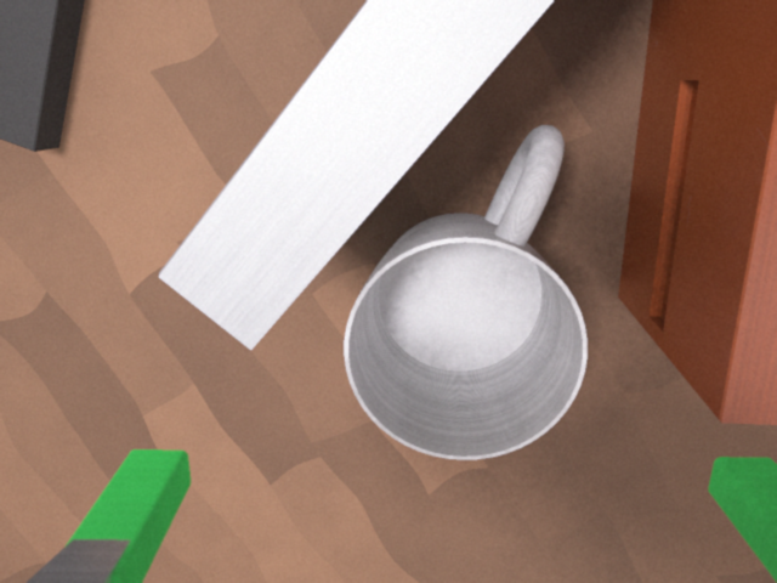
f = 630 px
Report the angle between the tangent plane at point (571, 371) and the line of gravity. 2 deg
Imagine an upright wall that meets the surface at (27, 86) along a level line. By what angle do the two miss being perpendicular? 0 deg
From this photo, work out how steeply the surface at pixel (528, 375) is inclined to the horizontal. 85 deg
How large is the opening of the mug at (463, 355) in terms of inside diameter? 7 cm
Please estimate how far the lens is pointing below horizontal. 71 deg
